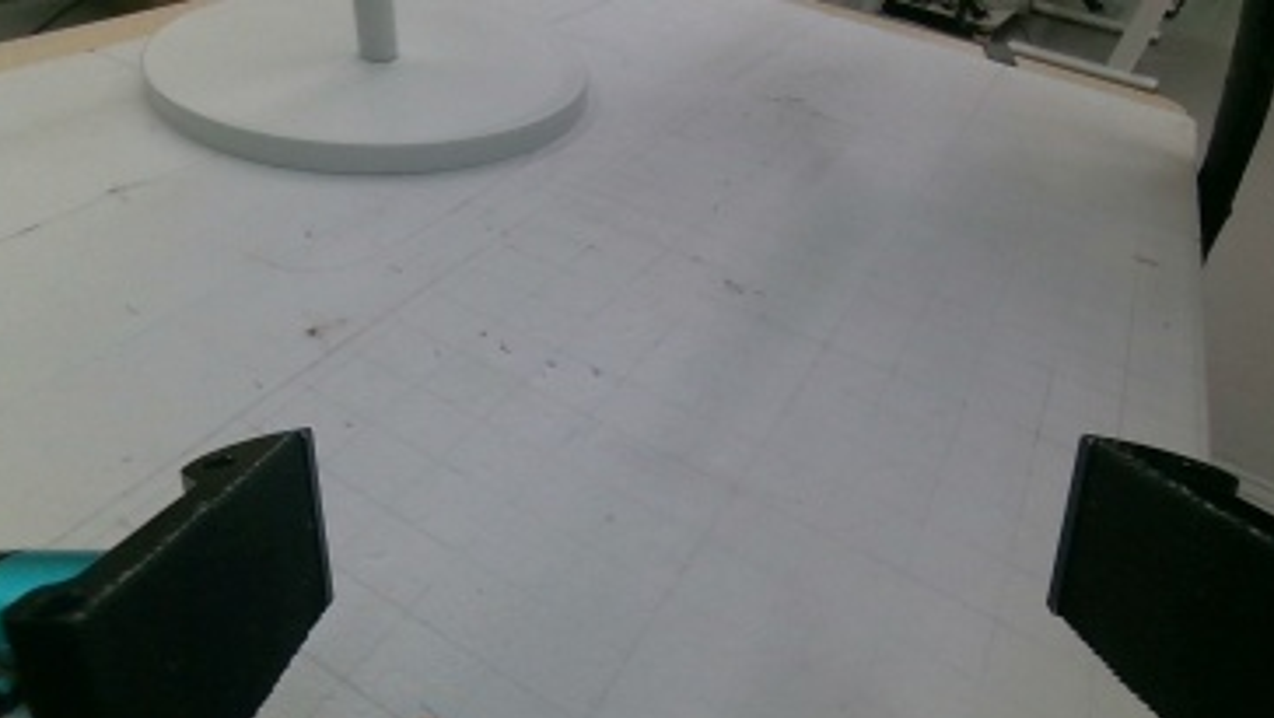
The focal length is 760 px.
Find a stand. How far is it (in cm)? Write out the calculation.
Position in the image: (369, 89)
Endpoints: (148, 87), (586, 87)
Size in pixels = 586 − 148 = 438 px
Physical size ≈ 19.4 cm
Depth = focal length × physical size / size in pixels = 760 × 19.4 / 438 = 33.7 cm
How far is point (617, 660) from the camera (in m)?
0.169
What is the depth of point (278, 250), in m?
0.267
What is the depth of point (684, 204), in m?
0.322
